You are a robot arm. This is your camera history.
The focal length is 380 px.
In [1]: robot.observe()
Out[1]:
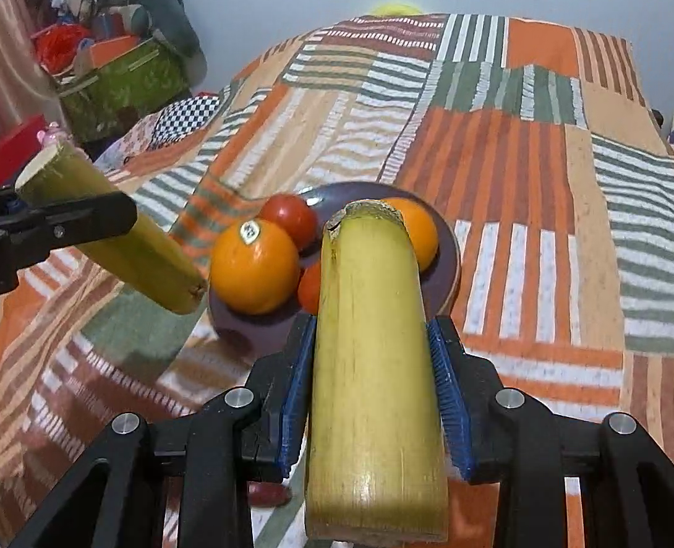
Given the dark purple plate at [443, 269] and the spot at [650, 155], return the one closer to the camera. dark purple plate at [443, 269]
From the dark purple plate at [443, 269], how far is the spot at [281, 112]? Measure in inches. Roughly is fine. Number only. 13
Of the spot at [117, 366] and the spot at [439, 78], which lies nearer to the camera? spot at [117, 366]
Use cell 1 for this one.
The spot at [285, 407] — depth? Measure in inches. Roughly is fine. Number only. 3
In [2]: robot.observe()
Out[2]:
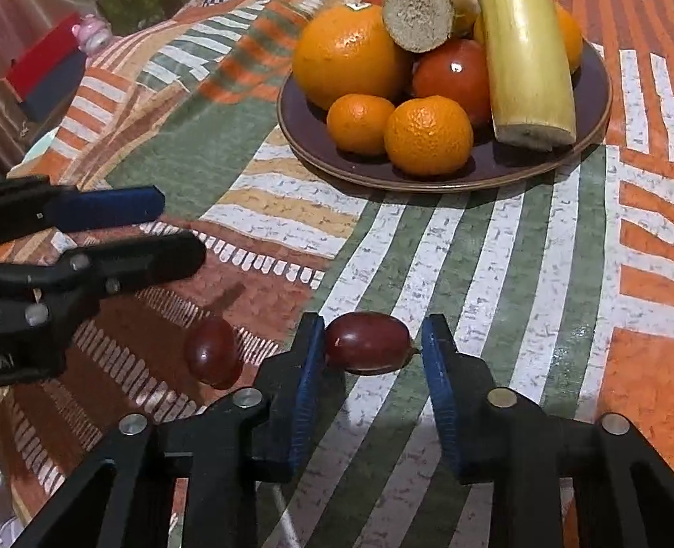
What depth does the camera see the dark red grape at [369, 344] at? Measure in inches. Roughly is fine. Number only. 5
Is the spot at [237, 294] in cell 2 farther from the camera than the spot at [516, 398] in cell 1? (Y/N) Y
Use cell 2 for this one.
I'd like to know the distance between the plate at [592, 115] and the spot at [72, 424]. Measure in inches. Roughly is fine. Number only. 11
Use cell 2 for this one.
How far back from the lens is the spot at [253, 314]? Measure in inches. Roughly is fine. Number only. 6
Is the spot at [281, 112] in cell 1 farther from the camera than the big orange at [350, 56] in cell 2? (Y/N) Y
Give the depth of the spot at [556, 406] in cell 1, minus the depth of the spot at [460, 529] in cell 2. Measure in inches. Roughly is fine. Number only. 4
